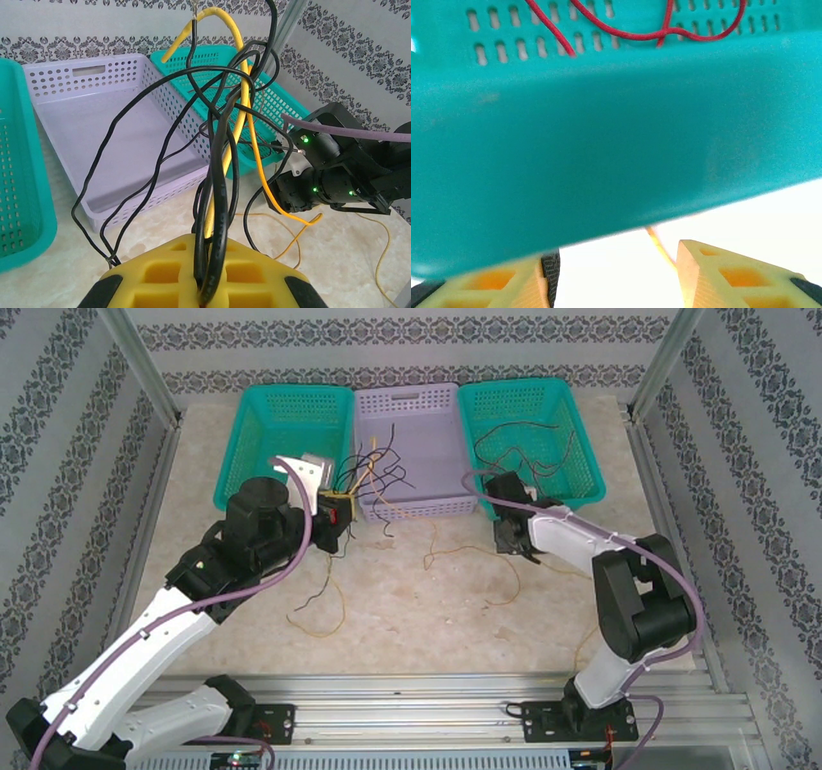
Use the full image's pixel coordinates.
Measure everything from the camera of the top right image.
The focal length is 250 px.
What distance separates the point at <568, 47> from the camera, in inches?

Approximately 4.7 inches.

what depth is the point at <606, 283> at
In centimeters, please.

Approximately 12.9 centimeters.

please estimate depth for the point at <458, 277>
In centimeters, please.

Approximately 6.3 centimeters.

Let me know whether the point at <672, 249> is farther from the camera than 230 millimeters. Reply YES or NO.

NO.

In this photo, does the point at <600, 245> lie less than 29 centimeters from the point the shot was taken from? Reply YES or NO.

YES.

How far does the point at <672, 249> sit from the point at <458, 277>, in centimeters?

Approximately 10.4 centimeters.

